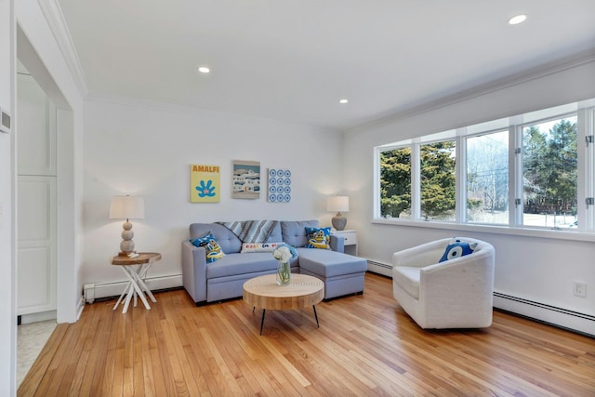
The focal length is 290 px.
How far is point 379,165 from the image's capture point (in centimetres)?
488

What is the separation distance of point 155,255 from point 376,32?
316 cm

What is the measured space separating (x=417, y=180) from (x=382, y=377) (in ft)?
10.1

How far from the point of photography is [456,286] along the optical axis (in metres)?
2.60

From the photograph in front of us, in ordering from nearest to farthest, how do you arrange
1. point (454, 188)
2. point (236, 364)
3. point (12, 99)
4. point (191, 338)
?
point (12, 99) < point (236, 364) < point (191, 338) < point (454, 188)

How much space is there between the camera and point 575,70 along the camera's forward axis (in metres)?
2.61

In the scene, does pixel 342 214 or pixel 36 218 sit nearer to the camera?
pixel 36 218

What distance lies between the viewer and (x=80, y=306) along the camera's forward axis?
313 cm

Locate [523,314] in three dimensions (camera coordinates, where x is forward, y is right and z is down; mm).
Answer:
(2971, 2294, 1177)

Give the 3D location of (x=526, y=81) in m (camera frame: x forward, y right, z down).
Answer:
(2.91, 2.28, -1.16)

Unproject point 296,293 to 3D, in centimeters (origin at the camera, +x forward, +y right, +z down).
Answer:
(260, -1, 84)

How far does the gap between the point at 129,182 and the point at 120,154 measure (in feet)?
1.17

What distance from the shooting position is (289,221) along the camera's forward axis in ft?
15.2

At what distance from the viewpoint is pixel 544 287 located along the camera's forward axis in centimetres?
287

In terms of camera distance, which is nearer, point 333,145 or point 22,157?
point 22,157

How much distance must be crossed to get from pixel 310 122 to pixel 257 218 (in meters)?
1.80

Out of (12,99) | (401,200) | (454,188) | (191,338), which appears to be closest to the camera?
(12,99)

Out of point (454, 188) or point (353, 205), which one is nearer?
point (454, 188)

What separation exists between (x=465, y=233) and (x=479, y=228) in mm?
200

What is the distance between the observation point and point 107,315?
9.91 feet

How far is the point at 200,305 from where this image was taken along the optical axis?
130 inches

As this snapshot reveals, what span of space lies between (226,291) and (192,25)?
265 cm

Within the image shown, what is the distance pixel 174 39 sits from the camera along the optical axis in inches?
91.7
